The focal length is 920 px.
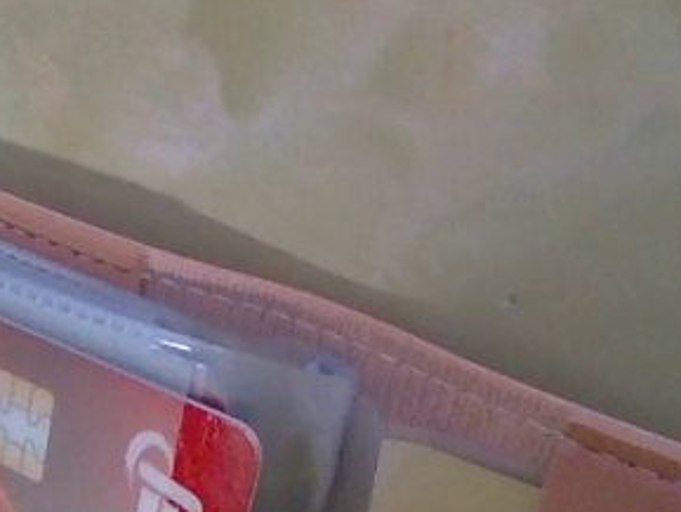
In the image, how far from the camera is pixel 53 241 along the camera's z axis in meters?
0.100

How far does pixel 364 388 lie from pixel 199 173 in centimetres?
2.8

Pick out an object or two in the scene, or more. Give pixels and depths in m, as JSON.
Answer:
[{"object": "red credit card", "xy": [36, 463], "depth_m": 0.099}]

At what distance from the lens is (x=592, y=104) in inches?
3.18

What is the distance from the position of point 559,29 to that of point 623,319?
0.085 ft

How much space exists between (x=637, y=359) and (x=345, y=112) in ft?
0.115

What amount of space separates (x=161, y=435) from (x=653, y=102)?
2.19 inches

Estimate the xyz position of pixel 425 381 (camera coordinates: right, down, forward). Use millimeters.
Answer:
(8, 12, 88)

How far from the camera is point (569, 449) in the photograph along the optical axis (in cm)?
8.4

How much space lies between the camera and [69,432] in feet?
0.316

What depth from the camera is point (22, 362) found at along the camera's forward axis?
0.097 meters

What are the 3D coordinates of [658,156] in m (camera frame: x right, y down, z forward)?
(0.027, -0.008, 0.080)

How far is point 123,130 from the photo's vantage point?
98mm

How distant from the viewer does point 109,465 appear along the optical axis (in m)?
0.095

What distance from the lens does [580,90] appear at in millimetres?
81
